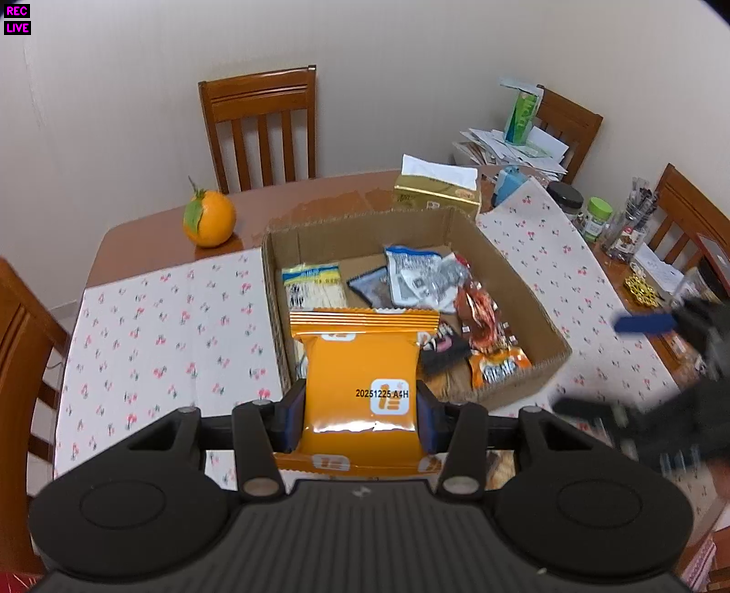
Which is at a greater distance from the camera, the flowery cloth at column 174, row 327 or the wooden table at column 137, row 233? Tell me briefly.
I think the wooden table.
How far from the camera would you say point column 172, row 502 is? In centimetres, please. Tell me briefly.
I'd estimate 4.9 centimetres.
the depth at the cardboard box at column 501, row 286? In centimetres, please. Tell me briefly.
36.1 centimetres, roughly.
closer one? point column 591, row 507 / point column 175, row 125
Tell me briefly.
That's point column 591, row 507.
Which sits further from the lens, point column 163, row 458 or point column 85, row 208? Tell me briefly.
I'd go with point column 85, row 208.
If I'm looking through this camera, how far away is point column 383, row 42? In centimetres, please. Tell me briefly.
About 93.7 centimetres.
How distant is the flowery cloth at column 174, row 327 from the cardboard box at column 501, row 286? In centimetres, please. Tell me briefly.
approx 38.3 centimetres
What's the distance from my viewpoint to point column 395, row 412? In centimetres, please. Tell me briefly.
It's about 12.9 centimetres away.
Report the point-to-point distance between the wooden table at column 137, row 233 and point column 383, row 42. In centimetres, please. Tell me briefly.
Looks like 103.5 centimetres.
